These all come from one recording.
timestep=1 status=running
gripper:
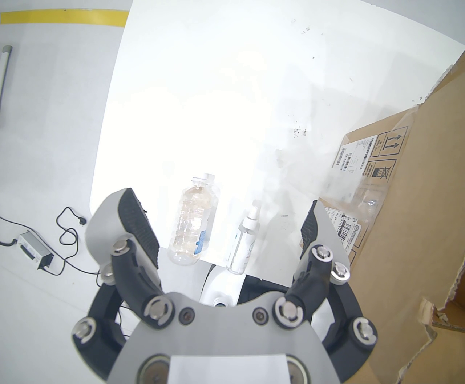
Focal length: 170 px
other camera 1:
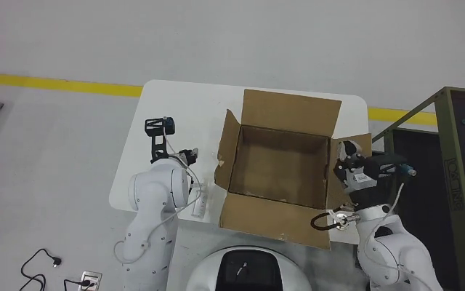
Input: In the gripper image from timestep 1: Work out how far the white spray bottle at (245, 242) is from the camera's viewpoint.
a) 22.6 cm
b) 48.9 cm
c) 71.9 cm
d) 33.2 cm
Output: d
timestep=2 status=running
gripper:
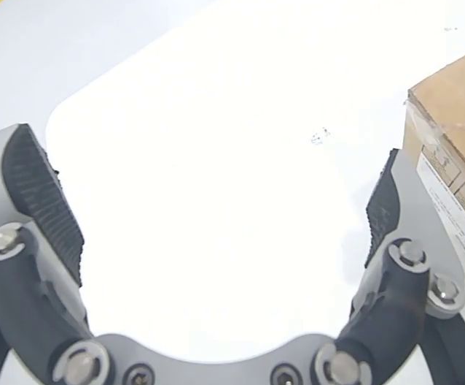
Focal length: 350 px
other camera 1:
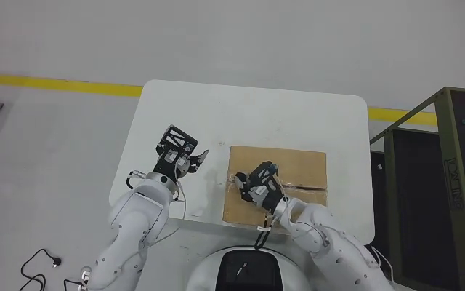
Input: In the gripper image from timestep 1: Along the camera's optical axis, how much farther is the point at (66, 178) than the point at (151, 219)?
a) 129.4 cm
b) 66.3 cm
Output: b
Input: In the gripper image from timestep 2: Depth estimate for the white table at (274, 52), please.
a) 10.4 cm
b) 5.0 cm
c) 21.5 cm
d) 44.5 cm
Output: d
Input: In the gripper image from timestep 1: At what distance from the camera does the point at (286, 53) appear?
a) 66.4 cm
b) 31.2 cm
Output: b
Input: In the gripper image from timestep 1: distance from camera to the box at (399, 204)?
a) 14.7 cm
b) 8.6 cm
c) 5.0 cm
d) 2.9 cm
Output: a
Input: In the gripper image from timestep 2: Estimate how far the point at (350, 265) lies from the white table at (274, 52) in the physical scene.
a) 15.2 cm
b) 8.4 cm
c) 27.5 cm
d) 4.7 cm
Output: c
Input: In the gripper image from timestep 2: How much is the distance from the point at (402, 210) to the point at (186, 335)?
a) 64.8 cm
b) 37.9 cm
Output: b
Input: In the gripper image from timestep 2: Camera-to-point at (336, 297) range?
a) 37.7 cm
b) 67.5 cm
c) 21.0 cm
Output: a
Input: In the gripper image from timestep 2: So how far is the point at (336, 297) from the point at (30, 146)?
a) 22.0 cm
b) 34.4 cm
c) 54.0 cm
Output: b
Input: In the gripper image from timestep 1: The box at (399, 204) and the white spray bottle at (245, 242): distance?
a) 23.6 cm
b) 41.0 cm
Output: a
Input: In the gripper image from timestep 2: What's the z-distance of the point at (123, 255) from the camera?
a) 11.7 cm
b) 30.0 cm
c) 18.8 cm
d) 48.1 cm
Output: d
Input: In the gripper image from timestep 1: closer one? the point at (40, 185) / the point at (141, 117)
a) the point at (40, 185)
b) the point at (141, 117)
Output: b
